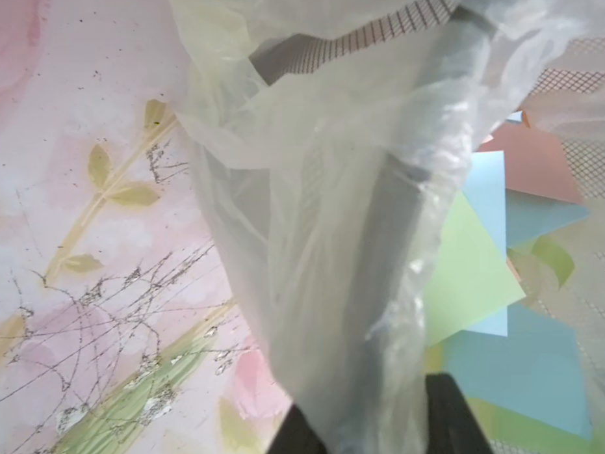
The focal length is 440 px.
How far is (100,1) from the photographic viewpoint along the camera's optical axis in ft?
0.92

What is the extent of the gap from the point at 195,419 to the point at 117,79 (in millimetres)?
235

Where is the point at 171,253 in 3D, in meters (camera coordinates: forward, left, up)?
(0.334, 0.088, -0.014)

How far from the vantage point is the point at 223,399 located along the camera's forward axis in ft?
1.23

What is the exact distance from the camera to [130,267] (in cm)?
32.6

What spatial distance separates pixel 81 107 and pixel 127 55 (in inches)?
1.61

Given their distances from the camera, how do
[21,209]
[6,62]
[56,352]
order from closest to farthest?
1. [6,62]
2. [21,209]
3. [56,352]

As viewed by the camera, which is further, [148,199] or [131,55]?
[148,199]

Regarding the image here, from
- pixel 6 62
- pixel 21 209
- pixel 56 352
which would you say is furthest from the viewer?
pixel 56 352

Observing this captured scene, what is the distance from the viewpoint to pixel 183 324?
0.35 metres

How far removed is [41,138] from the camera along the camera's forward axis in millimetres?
291

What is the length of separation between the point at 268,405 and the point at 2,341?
185 mm

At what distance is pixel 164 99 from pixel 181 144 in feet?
0.10

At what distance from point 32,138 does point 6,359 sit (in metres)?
0.13

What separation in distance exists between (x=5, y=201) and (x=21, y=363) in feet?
0.31

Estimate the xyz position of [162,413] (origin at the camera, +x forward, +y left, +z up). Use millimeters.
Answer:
(358, 94, -120)

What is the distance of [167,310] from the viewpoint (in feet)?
1.12

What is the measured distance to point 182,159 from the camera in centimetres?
32.0

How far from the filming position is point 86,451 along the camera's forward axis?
34.5 cm

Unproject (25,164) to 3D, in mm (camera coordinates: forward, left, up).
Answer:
(292, 161, 38)

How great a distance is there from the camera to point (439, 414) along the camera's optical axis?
8.4 centimetres
